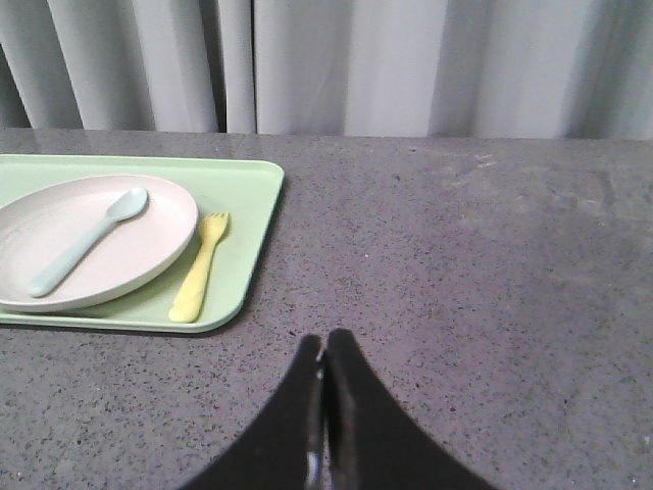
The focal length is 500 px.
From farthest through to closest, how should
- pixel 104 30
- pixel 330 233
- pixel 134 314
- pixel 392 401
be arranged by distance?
pixel 104 30, pixel 330 233, pixel 134 314, pixel 392 401

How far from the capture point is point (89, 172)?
1.950ft

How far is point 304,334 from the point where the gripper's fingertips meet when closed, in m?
0.266

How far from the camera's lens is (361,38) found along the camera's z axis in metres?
0.611

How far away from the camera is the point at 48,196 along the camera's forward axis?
1.668ft

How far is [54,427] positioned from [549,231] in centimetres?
43.3

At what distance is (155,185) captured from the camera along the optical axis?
52.3cm

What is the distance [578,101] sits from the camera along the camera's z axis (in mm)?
630

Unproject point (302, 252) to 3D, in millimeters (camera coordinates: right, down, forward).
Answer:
(-19, 18, 461)

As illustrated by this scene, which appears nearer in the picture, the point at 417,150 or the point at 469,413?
the point at 469,413

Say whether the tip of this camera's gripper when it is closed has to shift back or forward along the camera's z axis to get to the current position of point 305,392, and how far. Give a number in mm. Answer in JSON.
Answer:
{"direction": "back", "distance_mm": 31}

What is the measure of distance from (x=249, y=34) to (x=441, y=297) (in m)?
0.406

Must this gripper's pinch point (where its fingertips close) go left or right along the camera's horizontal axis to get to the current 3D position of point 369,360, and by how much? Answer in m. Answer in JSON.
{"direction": "right", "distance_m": 0.030}

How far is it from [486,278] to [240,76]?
1.325 feet

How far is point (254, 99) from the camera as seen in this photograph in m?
0.668

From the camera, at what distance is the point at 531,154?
609 mm

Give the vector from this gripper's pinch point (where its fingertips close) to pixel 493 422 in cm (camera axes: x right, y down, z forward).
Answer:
(10.3, 8.6, 19.9)

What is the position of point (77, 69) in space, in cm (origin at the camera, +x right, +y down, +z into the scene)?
(-32.3, -21.4, 66.6)

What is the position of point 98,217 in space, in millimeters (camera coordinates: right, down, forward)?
(-225, -15, 506)

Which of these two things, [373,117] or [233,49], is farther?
[373,117]

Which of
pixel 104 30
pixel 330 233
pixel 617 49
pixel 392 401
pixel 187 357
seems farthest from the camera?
pixel 104 30

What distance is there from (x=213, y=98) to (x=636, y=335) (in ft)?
1.823

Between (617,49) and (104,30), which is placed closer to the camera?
(617,49)

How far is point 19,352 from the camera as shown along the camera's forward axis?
1.216 feet

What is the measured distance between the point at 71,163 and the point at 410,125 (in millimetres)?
424

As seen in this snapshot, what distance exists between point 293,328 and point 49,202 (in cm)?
29.9

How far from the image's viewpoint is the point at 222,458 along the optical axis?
2.68 inches
